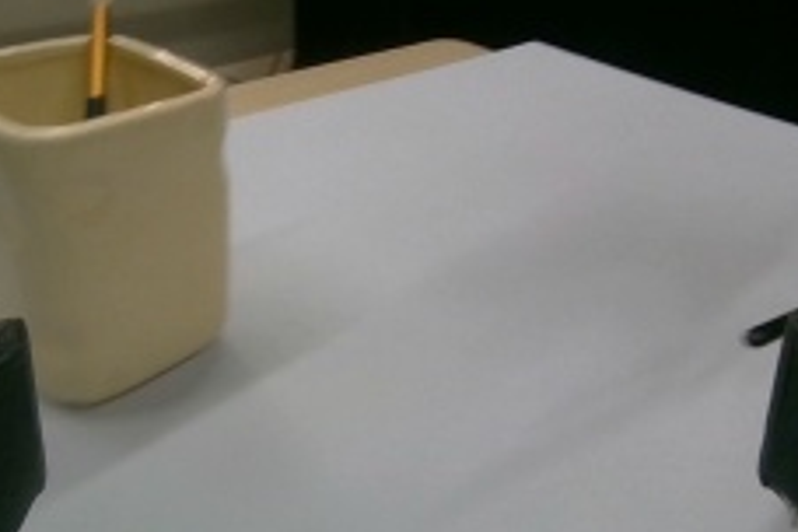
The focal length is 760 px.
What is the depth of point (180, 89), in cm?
27.6
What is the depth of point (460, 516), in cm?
25.3
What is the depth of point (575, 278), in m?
0.379
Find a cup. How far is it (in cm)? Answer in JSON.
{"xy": [82, 225], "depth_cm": 23.5}
